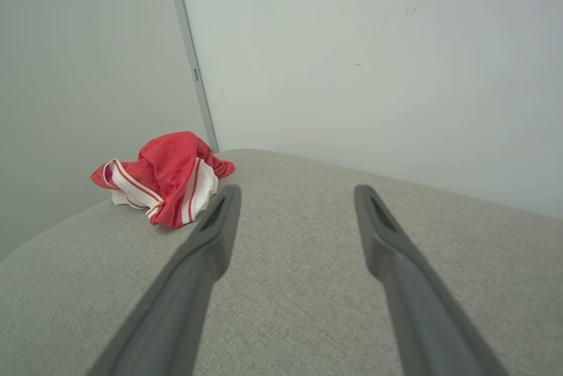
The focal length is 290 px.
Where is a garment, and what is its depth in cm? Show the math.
Position in the image: (165, 177)
Edges: (134, 208), (193, 134)
Size in pixels = √((193 - 134)² + (208 - 134)²) = 95 px
Actual size ≈ 14.2 cm
Depth = focal length · actual size / size in pixels = 290 · 14.2 / 95 = 43.3 cm
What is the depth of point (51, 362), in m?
0.24
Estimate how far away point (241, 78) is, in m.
0.85
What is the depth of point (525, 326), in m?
0.21
